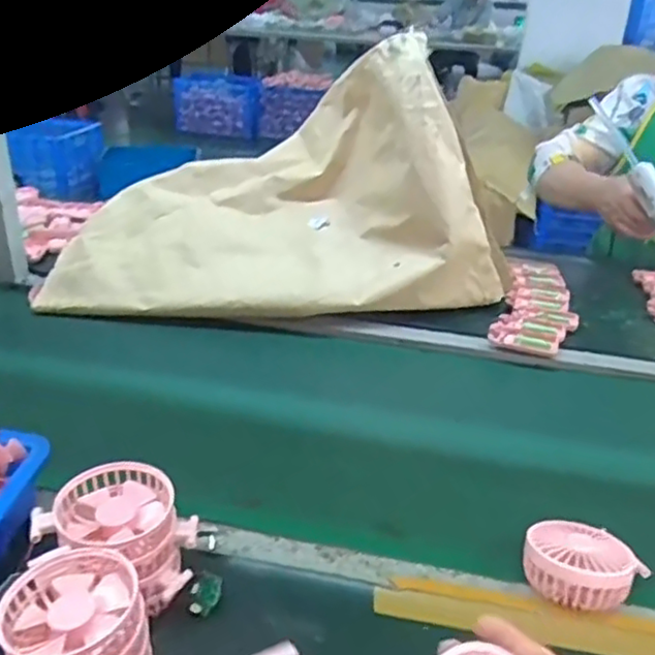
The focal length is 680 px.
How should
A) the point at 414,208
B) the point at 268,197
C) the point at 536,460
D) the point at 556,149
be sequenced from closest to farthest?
the point at 536,460 < the point at 414,208 < the point at 268,197 < the point at 556,149

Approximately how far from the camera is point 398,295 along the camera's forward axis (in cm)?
100.2

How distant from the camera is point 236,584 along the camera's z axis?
583 millimetres

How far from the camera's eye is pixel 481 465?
77.1 centimetres

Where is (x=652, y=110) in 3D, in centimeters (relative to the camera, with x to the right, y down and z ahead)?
(57.5, -38.5, 120.6)

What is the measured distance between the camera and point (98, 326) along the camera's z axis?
0.950 m

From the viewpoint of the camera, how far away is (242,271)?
3.386 feet

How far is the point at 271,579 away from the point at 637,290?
79.9cm

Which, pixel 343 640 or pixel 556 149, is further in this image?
pixel 556 149

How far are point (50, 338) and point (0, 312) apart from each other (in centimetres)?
11.4

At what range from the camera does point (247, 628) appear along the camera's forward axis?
21.71 inches

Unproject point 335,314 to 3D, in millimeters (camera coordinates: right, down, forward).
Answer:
(11, -19, 997)

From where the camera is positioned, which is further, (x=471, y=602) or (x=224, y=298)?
(x=224, y=298)

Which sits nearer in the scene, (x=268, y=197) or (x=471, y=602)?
(x=471, y=602)

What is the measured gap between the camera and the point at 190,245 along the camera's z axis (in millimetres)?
1058

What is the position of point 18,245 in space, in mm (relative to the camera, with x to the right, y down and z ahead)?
(-478, -127, 1054)

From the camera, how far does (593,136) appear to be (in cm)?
127.2

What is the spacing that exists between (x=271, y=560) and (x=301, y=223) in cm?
59.8

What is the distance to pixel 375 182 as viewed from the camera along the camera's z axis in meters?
1.026

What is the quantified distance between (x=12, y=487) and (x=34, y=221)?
78.5 centimetres

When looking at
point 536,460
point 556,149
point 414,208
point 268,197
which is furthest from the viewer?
point 556,149

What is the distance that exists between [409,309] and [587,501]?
40.2 centimetres

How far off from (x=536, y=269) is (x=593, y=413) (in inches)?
14.37
